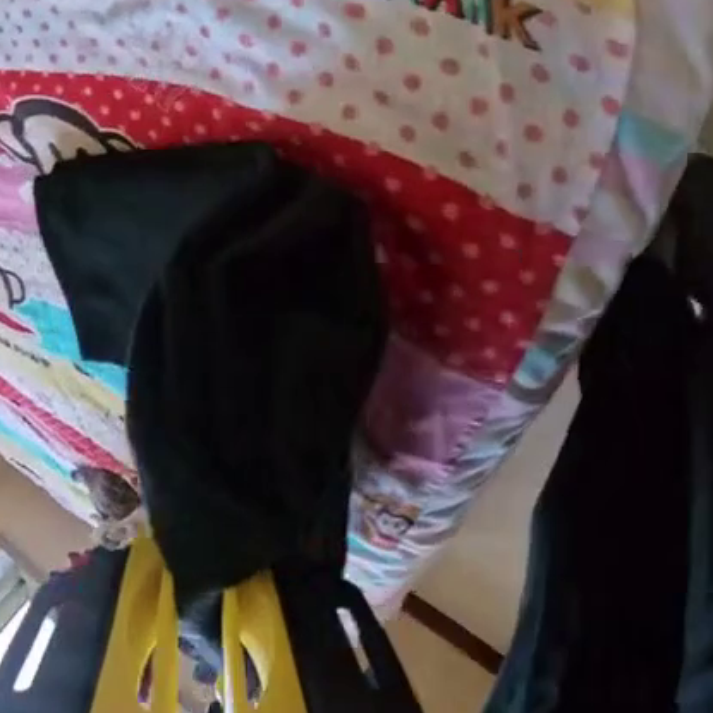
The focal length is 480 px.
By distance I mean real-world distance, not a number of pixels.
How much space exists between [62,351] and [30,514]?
1.33 m

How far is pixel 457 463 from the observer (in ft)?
1.01

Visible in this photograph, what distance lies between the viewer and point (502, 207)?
0.694 feet

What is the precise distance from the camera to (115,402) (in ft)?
1.81

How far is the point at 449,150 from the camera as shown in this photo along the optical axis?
0.680 feet

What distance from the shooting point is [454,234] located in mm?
229

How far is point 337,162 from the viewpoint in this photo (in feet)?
0.77

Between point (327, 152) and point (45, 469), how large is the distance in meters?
1.17

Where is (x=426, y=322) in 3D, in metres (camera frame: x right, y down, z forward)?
(0.037, -0.019, 0.264)

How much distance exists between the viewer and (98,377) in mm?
533

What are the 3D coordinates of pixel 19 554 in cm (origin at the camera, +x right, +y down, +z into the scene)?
(-118.4, 63.5, 131.2)

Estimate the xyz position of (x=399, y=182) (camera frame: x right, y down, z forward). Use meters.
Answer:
(0.022, -0.079, 0.227)

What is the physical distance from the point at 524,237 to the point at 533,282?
21mm

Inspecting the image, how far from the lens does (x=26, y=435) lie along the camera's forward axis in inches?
36.55

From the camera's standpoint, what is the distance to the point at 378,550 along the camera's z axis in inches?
15.25
